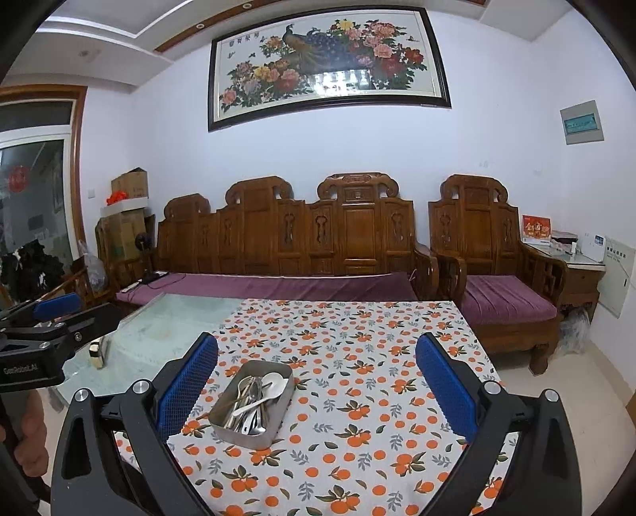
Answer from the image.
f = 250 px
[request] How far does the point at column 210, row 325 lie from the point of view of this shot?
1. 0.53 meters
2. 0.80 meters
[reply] 2
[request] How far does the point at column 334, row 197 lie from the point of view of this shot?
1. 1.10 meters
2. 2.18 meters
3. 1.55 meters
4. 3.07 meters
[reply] 3
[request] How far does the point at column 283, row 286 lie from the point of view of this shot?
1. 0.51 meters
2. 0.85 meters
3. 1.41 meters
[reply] 3
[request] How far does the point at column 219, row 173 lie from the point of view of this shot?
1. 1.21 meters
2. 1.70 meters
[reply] 2
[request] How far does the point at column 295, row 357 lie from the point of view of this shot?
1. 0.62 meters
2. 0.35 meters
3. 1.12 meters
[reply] 1
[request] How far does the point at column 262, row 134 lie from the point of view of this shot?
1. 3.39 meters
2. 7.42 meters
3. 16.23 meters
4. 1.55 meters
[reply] 4
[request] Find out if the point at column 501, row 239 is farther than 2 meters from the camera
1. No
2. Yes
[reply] 1
